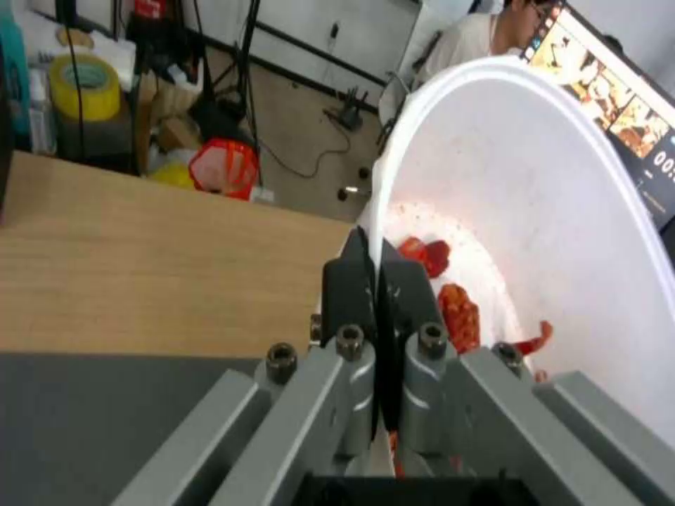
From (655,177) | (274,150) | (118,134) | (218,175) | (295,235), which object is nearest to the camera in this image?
(295,235)

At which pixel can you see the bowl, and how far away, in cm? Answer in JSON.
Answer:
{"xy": [548, 210], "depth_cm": 22.4}

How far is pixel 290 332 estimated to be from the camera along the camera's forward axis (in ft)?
1.763

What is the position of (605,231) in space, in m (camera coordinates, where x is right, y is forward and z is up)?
(0.169, 0.211, 0.010)

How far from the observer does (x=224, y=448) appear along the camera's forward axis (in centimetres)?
7.3

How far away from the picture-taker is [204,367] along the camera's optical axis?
1.467ft

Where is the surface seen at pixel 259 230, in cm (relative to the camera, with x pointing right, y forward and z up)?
(-14.1, 63.0, 3.2)

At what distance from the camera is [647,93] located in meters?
1.043

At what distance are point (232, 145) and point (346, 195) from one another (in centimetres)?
100.5

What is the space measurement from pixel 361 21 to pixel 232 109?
1.293 metres

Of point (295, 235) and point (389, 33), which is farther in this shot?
point (389, 33)

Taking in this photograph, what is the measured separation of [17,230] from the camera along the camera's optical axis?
16.93 inches

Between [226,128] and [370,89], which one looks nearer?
[226,128]

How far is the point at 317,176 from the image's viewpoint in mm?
2329

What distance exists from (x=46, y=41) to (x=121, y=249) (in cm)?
65.0

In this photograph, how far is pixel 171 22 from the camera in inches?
80.30

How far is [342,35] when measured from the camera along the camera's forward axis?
109.08 inches

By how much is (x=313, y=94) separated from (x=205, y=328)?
2684 millimetres
